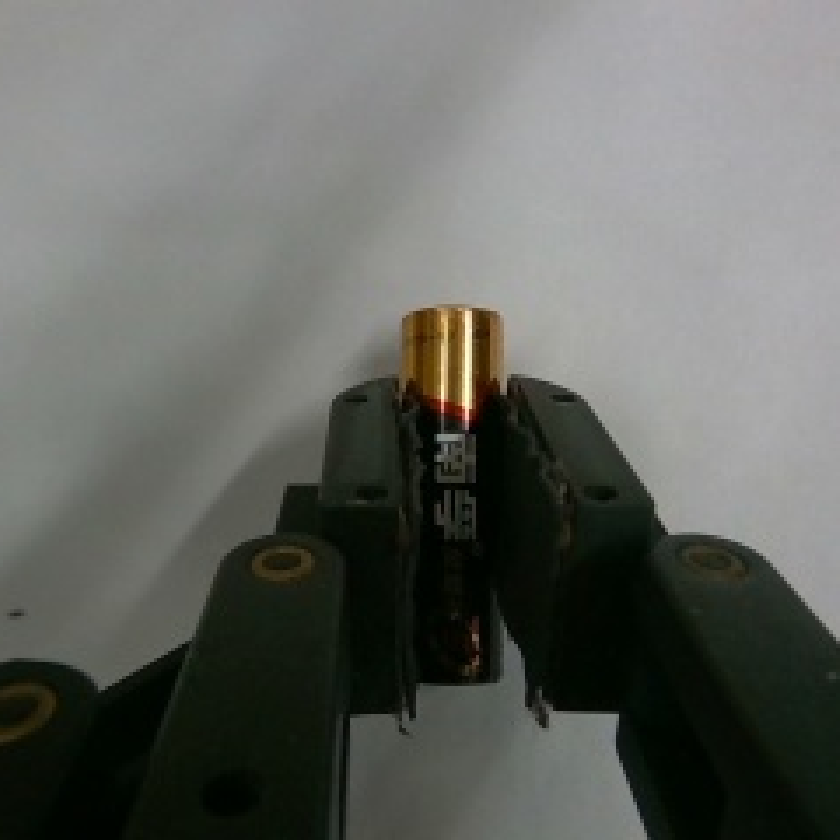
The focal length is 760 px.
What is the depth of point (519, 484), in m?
0.083
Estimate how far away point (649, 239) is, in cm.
12.4
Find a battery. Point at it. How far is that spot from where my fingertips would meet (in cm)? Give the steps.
Where the fingertips would meet: pixel (446, 471), depth ≈ 11.4 cm
Battery: pixel (449, 376), depth ≈ 8.9 cm
Ahead = object depth - fingertip depth = 8.9 - 11.4 = -2.5 cm
Right of the fingertips ≈ -0.2 cm
Down from the fingertips ≈ -1.3 cm
Distance = √(ahead² + right² + down²) = √((-2.5)² + (-0.2)² + (-1.3)²) = 2.8 cm
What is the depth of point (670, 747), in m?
0.065
